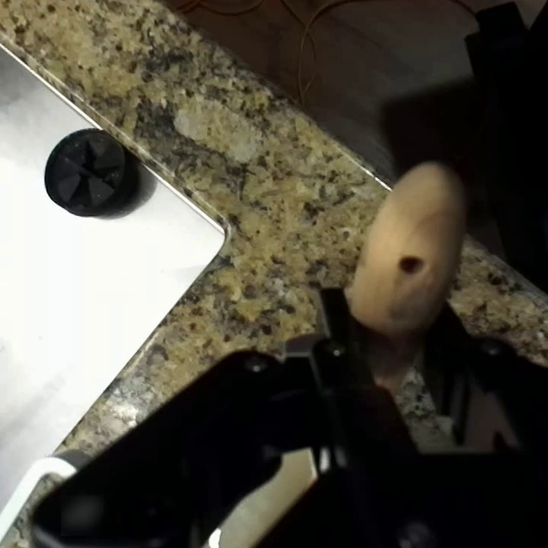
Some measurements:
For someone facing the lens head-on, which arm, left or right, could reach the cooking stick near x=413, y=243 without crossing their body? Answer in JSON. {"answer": "left"}
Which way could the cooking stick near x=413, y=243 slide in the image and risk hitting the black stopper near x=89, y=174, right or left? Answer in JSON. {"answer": "left"}
